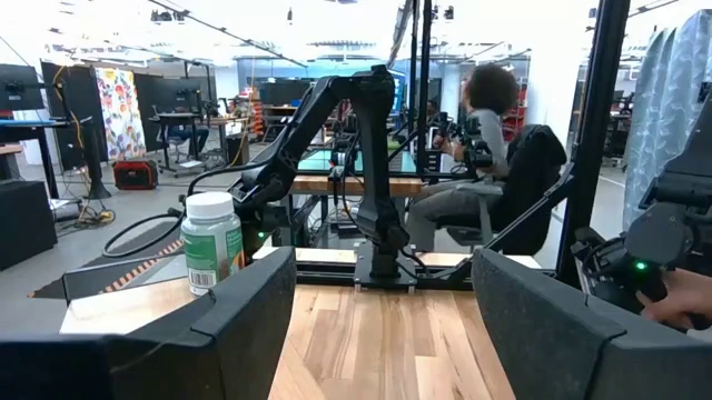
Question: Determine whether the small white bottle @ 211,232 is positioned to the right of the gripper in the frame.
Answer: No.

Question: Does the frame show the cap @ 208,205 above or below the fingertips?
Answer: Above.

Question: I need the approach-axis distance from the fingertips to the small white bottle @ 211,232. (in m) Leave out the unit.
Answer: 0.265

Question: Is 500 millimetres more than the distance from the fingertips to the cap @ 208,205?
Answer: Yes.

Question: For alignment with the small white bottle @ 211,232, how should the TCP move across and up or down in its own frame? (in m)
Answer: 0.173 to the left / 0.111 down

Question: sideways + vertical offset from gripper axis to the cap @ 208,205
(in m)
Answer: 0.175 to the left / 0.081 down

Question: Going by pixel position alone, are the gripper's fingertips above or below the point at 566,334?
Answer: Above.

